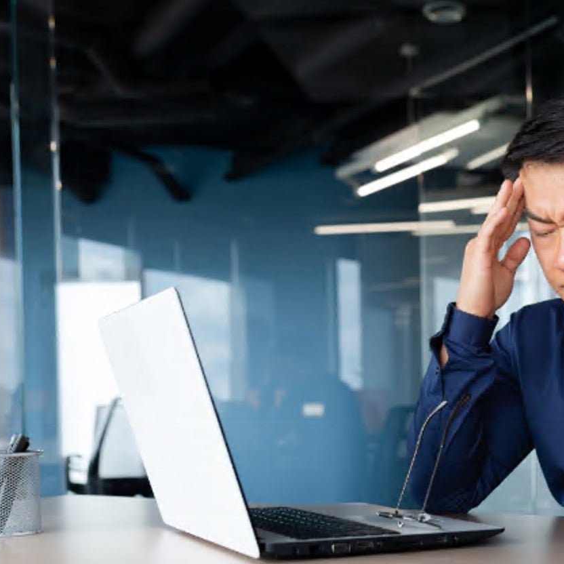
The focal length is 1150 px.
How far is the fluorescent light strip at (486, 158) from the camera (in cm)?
435.2
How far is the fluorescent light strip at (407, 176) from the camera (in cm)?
435.5
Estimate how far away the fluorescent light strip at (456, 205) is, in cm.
434.0
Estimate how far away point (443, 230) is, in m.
4.336
